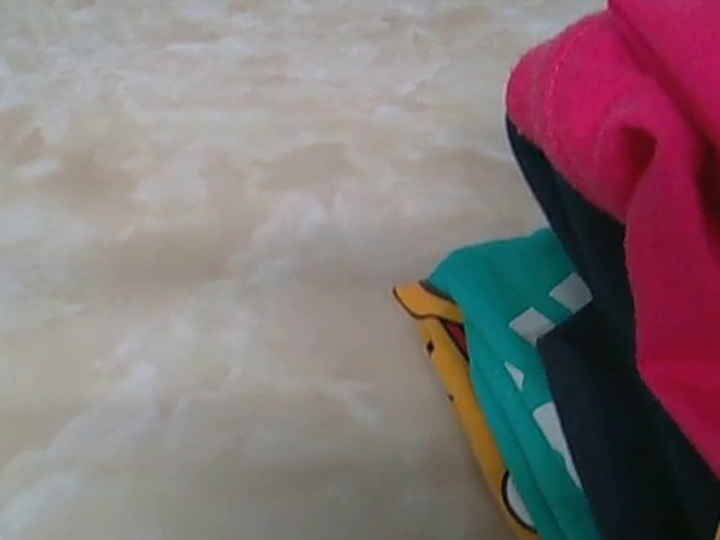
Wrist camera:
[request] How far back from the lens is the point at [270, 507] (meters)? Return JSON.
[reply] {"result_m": 0.184}
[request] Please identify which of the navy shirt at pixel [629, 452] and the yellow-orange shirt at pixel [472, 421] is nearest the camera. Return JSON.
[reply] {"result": "navy shirt"}
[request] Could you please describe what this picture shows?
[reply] Several colourful pieces of fabric that look like clothes, in pink, navy, teal and yellow, lie in a pile on the right side of a beige, marbled surface.
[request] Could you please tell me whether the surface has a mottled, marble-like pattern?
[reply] Yes, it does.
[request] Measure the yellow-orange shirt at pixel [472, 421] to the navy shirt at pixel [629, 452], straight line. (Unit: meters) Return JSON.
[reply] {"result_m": 0.052}
